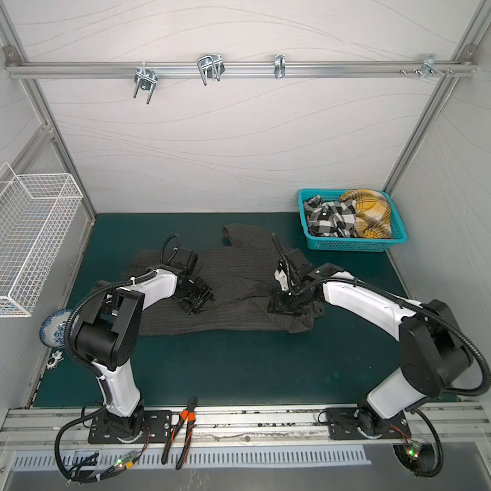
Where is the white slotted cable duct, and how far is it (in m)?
(258, 457), 0.714 m
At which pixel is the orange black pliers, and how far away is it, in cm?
(188, 413), 76.0 cm
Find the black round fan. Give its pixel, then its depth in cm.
(420, 458), 73.5 cm
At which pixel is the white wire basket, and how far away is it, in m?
(7, 246), 0.720 m
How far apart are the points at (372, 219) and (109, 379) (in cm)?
98.5
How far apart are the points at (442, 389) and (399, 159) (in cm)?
87.4
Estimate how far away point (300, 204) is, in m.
1.14
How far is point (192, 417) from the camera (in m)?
0.76
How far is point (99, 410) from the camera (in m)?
0.61
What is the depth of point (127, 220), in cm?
125.3
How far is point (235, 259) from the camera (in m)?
1.08
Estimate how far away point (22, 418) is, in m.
0.77
